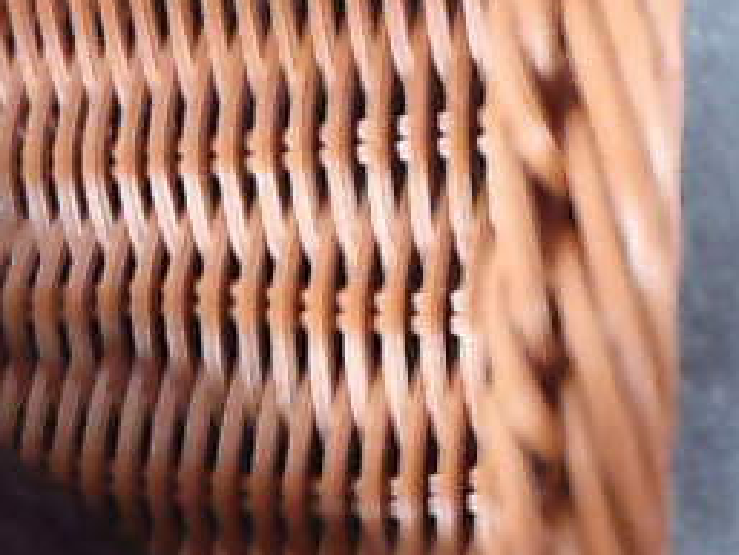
In this image, the depth of point x=122, y=79 is roughly 188 millimeters.
The segment joining point x=156, y=76 and point x=680, y=349 has a length of 79 millimeters.
Point x=70, y=185 sits 191 millimeters from the camera.
The distance between the lens and point x=680, y=349 is 159 millimeters.
The distance between the lens and point x=599, y=498 is 96 millimeters.
As the crow flies, point x=150, y=194 to point x=70, y=185 is 13 millimeters.
